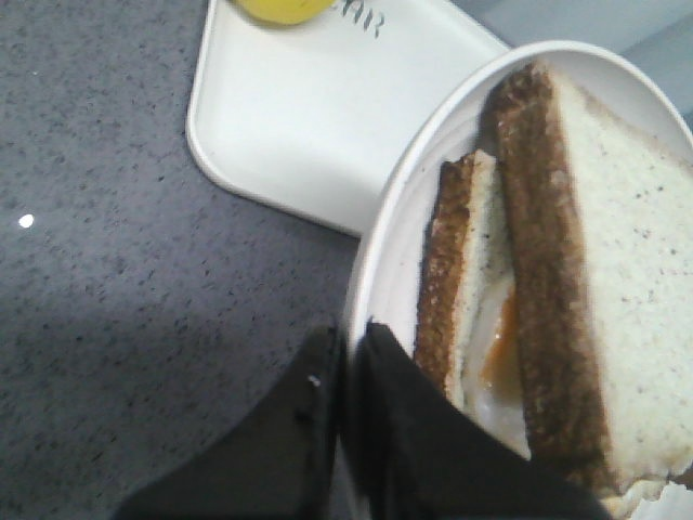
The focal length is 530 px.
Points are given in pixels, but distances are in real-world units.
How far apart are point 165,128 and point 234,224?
2.47 inches

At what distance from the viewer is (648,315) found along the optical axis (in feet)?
0.52

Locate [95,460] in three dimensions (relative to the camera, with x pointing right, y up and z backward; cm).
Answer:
(-9.8, -8.8, -21.0)

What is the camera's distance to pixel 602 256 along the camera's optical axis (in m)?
0.15

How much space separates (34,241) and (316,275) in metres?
0.14

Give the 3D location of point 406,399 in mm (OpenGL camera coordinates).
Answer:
(10, -26, -86)

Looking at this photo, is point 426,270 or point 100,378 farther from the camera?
point 100,378

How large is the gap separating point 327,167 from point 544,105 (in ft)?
0.65

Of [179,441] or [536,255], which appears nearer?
[536,255]

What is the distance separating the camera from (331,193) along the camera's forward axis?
1.122 feet

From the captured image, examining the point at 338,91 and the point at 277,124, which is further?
the point at 338,91

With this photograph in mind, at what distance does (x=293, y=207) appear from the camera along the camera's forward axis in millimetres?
305

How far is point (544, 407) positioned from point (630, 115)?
0.13m

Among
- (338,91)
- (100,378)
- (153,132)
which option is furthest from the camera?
(338,91)

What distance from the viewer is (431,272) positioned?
0.16m

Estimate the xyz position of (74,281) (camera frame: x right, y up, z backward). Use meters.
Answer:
(-0.117, -0.019, -0.229)

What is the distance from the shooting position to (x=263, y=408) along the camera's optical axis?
8.3 centimetres

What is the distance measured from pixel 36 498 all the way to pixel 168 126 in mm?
181

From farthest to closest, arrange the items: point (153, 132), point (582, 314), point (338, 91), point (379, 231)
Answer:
point (338, 91) → point (153, 132) → point (582, 314) → point (379, 231)

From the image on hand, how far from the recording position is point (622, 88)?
197 millimetres

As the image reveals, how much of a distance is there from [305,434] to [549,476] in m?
0.03

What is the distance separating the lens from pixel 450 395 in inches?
5.87

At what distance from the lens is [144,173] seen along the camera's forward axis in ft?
0.88
